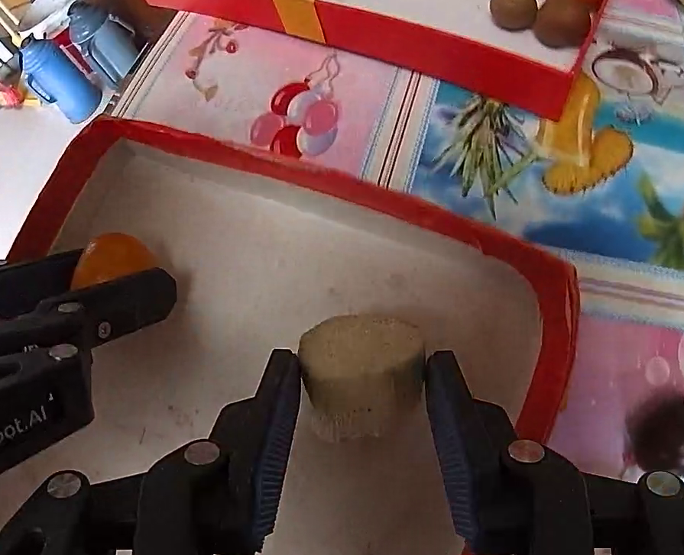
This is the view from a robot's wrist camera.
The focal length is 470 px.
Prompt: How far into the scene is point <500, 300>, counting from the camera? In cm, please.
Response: 15

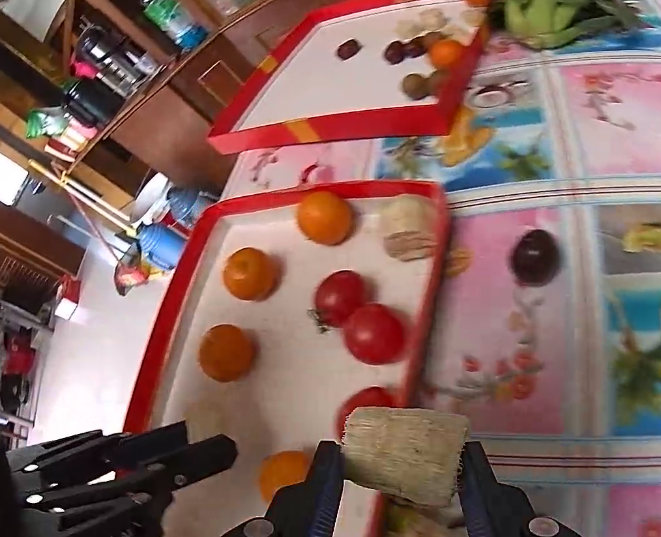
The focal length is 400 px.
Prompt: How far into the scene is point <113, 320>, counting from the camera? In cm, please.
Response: 216

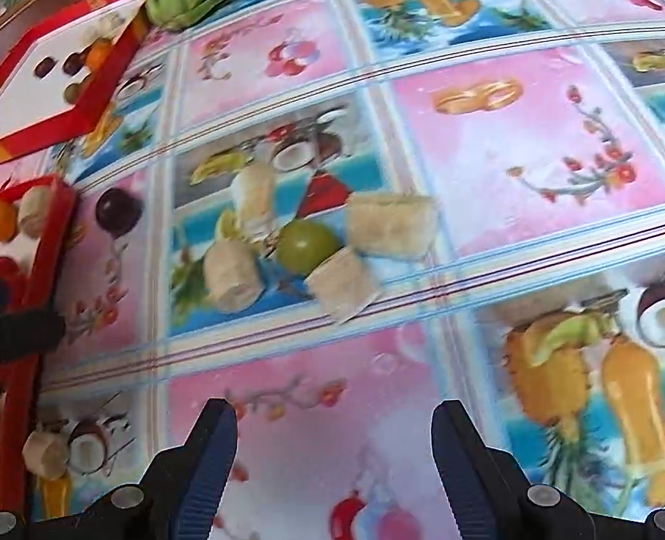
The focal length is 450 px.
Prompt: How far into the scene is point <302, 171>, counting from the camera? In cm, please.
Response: 24

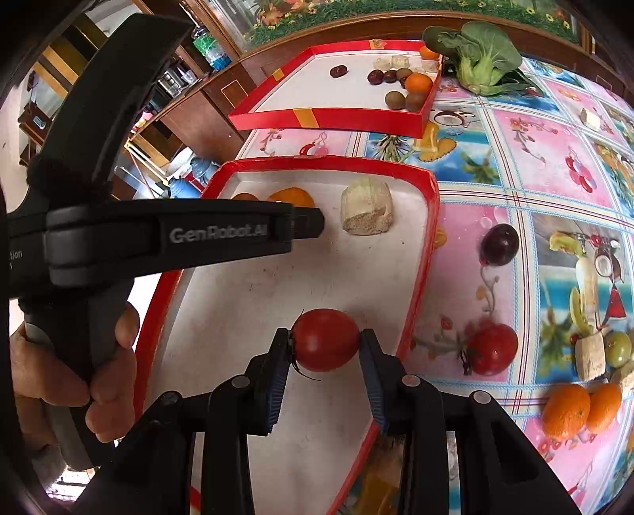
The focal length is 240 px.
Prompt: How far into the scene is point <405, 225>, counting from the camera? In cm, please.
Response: 17

